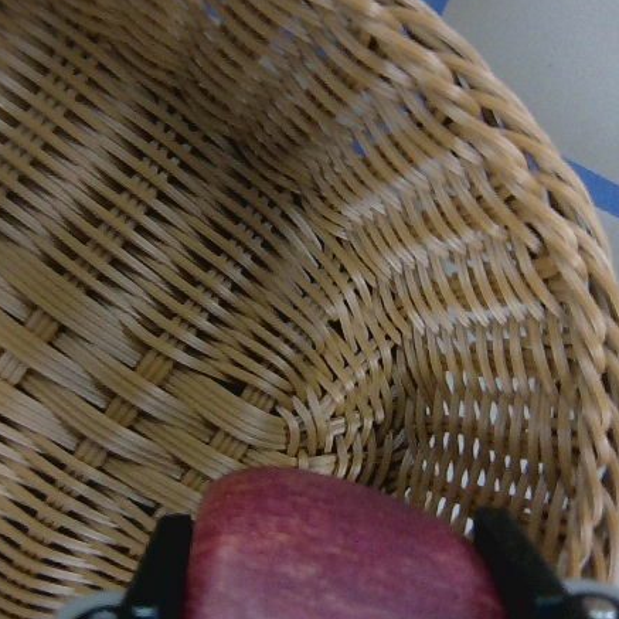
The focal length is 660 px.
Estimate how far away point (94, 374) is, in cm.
19.7
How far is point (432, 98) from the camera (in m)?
0.151
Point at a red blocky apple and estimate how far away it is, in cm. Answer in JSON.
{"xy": [309, 558], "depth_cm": 13.1}
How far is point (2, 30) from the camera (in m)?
0.187
